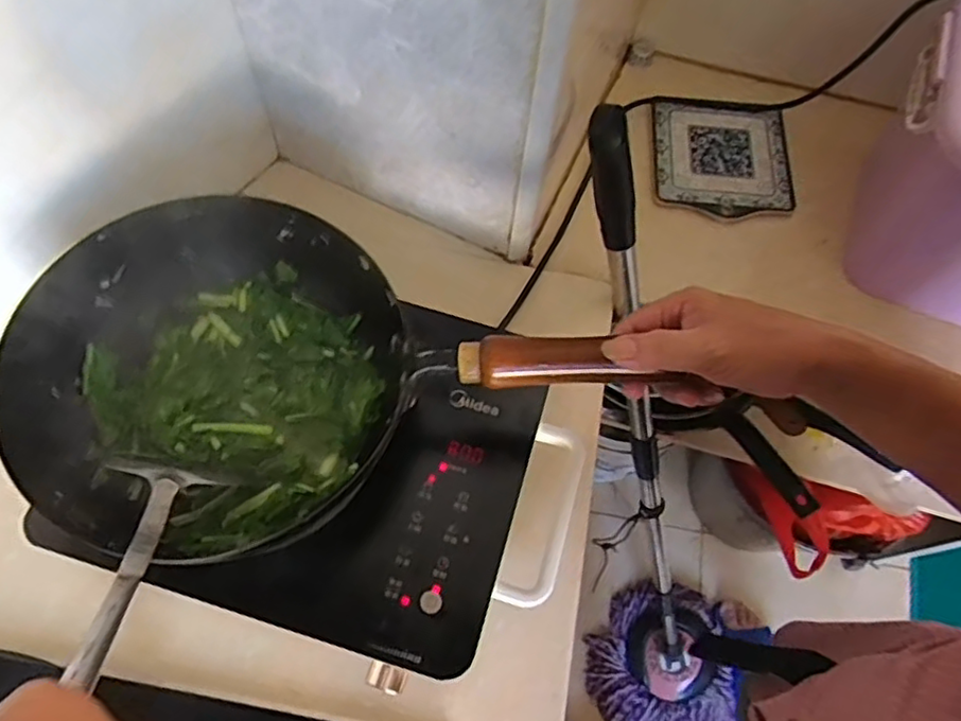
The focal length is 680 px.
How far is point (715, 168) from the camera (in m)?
0.72
